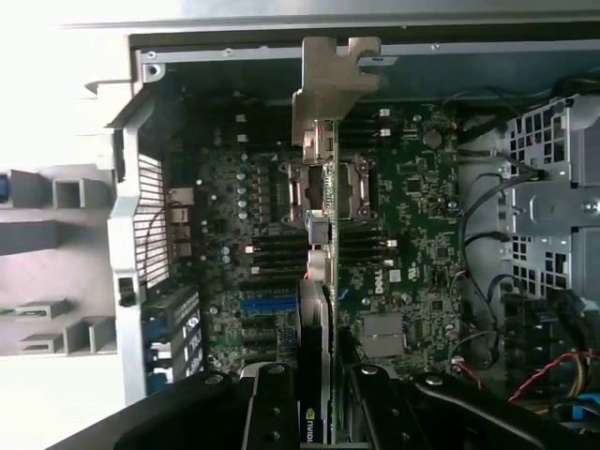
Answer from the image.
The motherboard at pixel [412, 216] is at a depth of 0.400 metres.
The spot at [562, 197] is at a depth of 0.323 metres.
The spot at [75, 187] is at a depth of 0.367 metres.
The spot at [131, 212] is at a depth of 0.244 metres.
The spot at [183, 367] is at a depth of 0.322 metres.
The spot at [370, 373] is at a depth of 0.103 metres.
